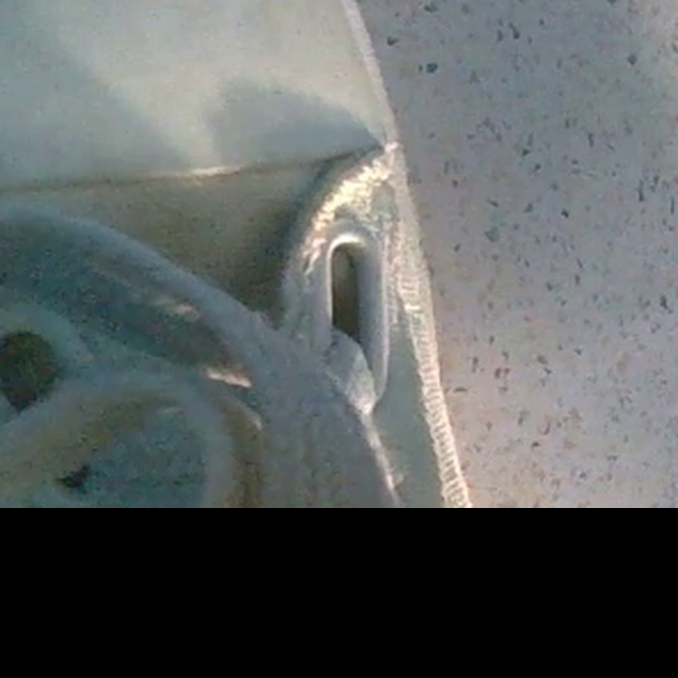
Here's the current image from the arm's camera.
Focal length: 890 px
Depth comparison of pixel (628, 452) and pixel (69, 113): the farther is pixel (628, 452).
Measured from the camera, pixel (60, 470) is eight centimetres away.
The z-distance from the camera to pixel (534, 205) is twenty-one centimetres.
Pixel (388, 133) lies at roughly thirteen centimetres from the camera.
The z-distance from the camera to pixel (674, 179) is twenty-five centimetres.
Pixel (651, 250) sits twenty-four centimetres from the camera.
